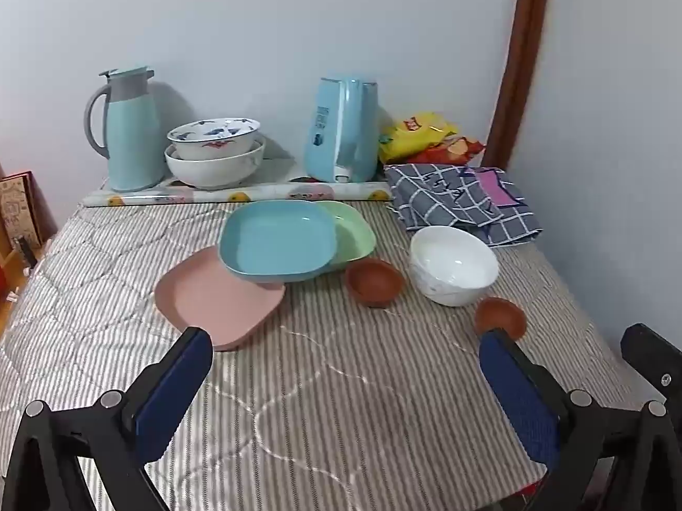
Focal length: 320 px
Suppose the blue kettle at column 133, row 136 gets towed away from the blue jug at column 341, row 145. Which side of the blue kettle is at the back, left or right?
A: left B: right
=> B: right
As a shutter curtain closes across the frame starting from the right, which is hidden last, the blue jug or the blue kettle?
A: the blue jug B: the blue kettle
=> B: the blue kettle
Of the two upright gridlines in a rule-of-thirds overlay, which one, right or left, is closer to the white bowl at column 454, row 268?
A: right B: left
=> A: right
